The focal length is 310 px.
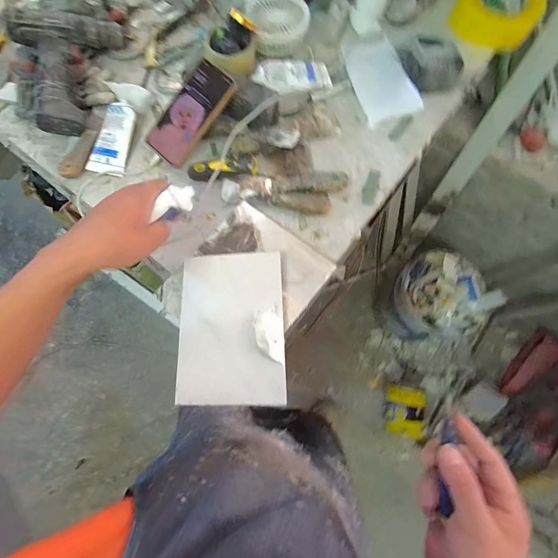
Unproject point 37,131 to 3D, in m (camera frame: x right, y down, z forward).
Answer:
(-0.435, -0.265, 0.516)

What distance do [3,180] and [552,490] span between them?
9.538ft

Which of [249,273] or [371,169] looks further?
[371,169]

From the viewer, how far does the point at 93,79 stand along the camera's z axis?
0.520m

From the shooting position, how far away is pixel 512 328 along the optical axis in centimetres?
145.5

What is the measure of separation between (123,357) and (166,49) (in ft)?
4.021

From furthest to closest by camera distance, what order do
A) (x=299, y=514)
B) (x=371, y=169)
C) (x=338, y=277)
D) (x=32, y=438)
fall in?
(x=32, y=438) → (x=338, y=277) → (x=371, y=169) → (x=299, y=514)

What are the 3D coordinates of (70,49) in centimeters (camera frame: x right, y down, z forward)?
(-36.8, -40.6, 50.0)

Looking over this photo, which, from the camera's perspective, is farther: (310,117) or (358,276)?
(358,276)

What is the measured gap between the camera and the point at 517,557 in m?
0.291

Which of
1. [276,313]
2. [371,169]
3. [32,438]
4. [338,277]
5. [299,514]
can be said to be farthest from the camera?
[32,438]

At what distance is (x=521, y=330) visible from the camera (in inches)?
57.18

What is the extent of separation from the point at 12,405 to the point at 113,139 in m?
1.375

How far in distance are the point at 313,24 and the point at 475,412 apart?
1469 millimetres

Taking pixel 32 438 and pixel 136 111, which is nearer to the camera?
pixel 136 111

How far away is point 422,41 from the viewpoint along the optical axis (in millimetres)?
511

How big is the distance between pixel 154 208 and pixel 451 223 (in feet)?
3.945

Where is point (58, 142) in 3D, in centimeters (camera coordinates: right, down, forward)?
(-39.1, -24.2, 51.5)

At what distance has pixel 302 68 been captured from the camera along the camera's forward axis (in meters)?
0.511

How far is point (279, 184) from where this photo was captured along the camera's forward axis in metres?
0.474

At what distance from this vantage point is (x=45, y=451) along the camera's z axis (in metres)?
1.288

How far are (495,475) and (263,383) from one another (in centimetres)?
23.2

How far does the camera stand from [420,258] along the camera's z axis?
1.217 m
